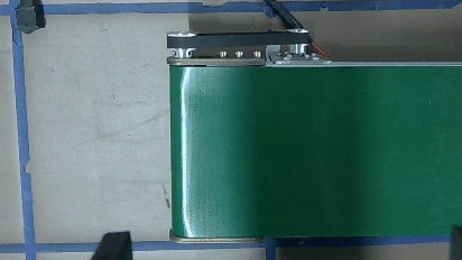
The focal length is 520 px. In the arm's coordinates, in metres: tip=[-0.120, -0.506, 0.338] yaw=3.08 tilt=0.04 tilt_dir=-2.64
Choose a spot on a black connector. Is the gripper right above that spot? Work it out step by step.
Black connector: at (30, 10)
Where the gripper would land: (252, 95)
Gap right in the image ≈ -0.199 m
Gap up in the image ≈ 0.073 m
Image right, in the arm's axes = (cos(yaw), sin(yaw)) = (cos(3.08), sin(3.08)) = (-0.998, 0.062)
Image up, in the arm's axes = (-sin(yaw), cos(yaw)) = (-0.062, -0.998)
Move = gap right * image right + gap up * image up = -0.199 * (-0.998, 0.062) + 0.073 * (-0.062, -0.998) = (0.194, -0.085) m
New position = tip + move = (-0.120, -0.506) + (0.194, -0.085) = (0.074, -0.591) m
Length of the move = sqrt(0.194^2 + (-0.085)^2) = 0.212 m
Lined up (within 0.02 m)? 0.212 >= 0.02, so no
